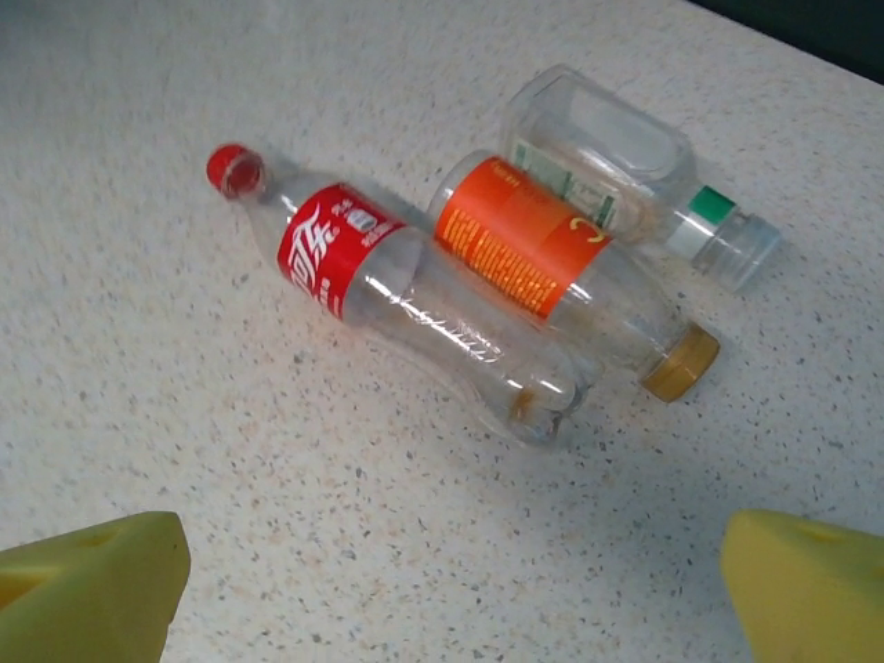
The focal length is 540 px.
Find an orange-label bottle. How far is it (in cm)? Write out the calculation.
Position in the image: (532, 249)
Edge pixels: (454, 190), (577, 280)
Apparent size = √((577 - 454)² + (280 - 190)²) = 152 px
Real size ≈ 7.6 cm
Depth = focal length · real size / apparent size = 540 · 7.6 / 152 = 27.0 cm
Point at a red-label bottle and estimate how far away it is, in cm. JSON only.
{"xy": [402, 296], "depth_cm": 25.8}
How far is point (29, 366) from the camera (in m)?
0.29
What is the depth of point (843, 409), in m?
0.28
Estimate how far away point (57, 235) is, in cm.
33.1
